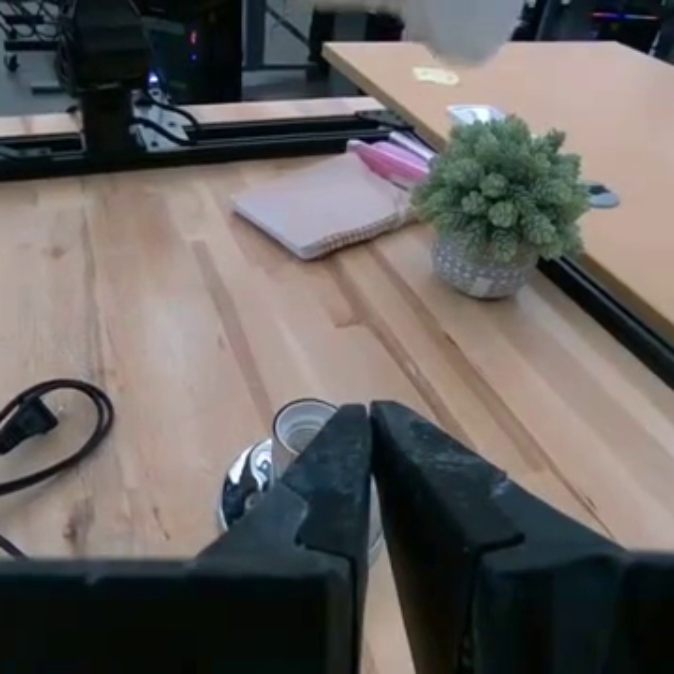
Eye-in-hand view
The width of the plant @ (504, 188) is 0.137 meters.
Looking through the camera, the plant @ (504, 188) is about 0.476 meters away.
